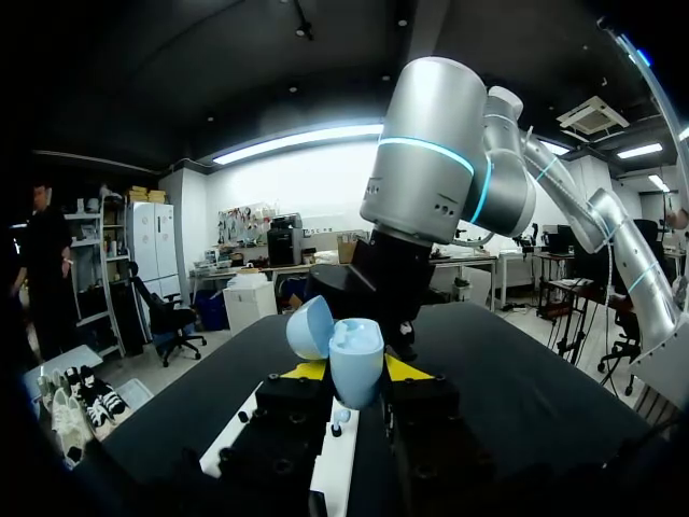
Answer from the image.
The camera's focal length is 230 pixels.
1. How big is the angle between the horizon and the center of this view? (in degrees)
Approximately 4°
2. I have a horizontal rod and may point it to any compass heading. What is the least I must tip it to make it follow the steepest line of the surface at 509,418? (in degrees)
Approximately 0°
